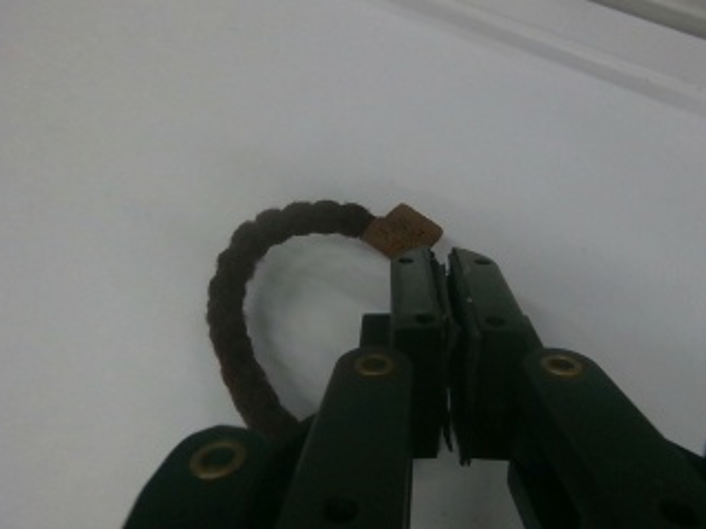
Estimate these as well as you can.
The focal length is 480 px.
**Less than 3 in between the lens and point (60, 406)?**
No.

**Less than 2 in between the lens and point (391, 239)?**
No.

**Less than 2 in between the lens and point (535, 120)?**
No.

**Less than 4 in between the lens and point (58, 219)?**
No.

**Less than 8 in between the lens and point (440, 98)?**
Yes.

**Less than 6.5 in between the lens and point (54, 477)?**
Yes.

